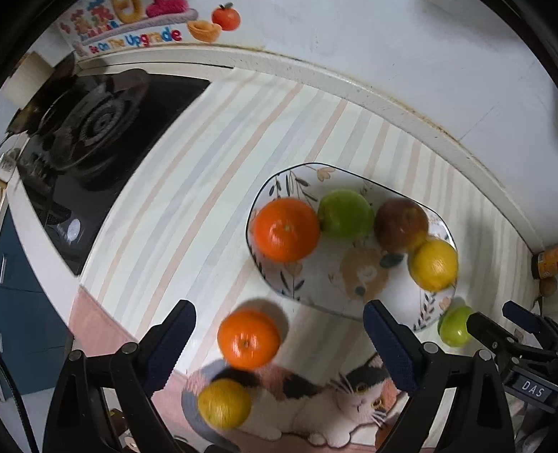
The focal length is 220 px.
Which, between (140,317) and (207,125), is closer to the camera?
(140,317)

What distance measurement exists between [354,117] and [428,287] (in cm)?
27.2

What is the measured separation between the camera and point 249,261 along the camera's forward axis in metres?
0.244

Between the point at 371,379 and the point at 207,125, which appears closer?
the point at 371,379

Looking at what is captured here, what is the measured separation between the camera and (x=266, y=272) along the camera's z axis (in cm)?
21.5

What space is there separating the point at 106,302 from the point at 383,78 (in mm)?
516

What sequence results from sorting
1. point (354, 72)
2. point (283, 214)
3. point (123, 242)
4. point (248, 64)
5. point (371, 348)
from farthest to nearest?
point (248, 64) → point (354, 72) → point (123, 242) → point (371, 348) → point (283, 214)

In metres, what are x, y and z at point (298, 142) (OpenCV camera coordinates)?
(0.027, -0.116, 0.290)

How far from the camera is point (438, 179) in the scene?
287 mm

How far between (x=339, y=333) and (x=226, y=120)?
329 millimetres

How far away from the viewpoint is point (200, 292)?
0.232 m

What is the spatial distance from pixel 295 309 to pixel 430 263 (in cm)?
15.8

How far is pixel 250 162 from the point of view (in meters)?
0.279

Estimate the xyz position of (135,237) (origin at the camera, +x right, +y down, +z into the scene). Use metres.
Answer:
(-0.190, 0.011, 0.247)

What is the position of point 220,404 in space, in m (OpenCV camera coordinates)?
(-0.056, 0.169, 0.153)

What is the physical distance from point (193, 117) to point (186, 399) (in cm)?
40.5

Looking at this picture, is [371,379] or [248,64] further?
[248,64]

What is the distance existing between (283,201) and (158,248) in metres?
0.167

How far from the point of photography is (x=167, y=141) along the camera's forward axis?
288mm

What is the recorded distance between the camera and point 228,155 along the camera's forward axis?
0.924 ft

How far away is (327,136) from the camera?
29.6 centimetres

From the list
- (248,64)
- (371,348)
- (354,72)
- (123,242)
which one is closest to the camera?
(371,348)

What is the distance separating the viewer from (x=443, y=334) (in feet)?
0.659
